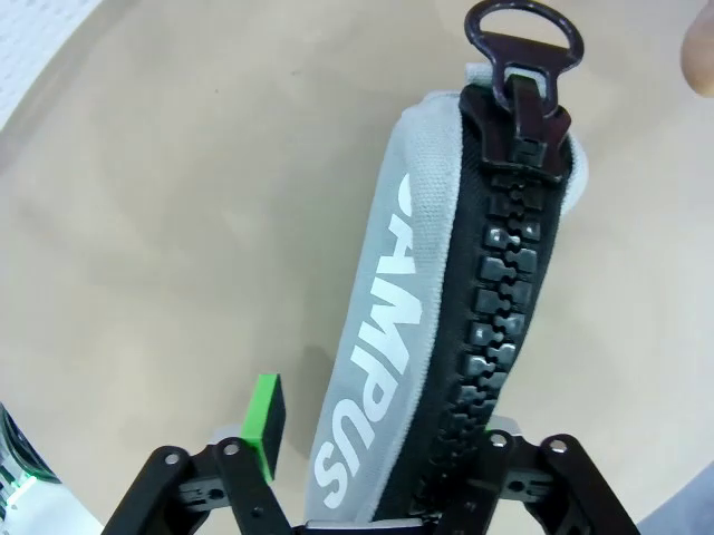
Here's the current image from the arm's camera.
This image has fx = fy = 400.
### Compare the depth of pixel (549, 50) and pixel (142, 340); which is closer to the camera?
pixel (549, 50)

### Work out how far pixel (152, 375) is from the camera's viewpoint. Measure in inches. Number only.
8

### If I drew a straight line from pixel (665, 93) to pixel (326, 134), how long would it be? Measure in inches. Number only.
7

